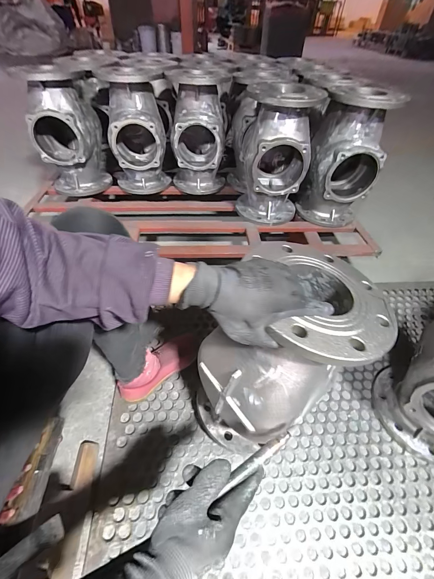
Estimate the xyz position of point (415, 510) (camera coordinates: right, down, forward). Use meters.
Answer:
(0.370, 0.414, 0.495)

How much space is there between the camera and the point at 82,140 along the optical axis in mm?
920

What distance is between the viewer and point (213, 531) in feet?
0.850

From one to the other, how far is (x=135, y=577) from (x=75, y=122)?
3.657ft

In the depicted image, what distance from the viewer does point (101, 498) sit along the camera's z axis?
48.8 cm

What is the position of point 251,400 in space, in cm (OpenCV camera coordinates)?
(5.0, 16.0, 38.2)

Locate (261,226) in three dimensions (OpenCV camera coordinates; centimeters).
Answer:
(15.5, -22.3, 93.1)

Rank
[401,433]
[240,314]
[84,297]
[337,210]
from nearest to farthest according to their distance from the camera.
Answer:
[84,297], [240,314], [401,433], [337,210]

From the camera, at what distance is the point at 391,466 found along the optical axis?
1.783 feet

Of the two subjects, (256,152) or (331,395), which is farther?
(256,152)

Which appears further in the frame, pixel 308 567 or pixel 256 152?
pixel 256 152

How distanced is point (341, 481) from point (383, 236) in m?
1.147

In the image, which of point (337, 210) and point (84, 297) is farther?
point (337, 210)

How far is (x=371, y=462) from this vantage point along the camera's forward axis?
0.548 meters

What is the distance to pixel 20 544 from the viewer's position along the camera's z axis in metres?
0.286

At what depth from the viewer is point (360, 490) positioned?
1.689 feet

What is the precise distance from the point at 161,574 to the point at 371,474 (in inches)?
19.10

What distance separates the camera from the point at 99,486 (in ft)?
1.634

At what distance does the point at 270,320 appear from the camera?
0.942 ft

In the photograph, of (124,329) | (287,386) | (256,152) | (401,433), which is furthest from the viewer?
(256,152)

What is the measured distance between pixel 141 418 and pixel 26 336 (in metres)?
0.370

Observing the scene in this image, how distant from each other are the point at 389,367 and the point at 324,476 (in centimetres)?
32.5

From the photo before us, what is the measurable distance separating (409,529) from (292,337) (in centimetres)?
50.0
